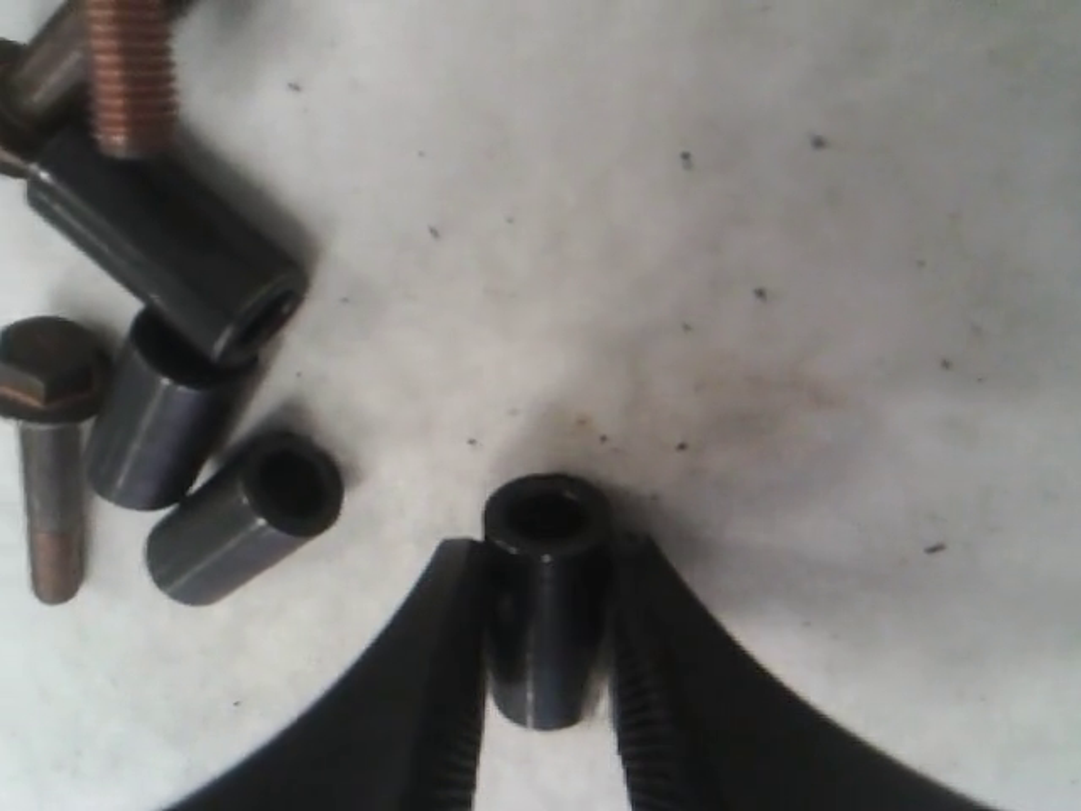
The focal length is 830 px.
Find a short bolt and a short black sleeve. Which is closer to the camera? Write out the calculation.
Short bolt: pixel (51, 455), depth ≈ 14.8 cm
Short black sleeve: pixel (544, 651), depth ≈ 11.0 cm
Comparison: 11.0 < 14.8
Closer: short black sleeve
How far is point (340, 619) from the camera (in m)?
0.154
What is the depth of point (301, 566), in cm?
15.1
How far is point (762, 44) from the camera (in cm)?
8.6
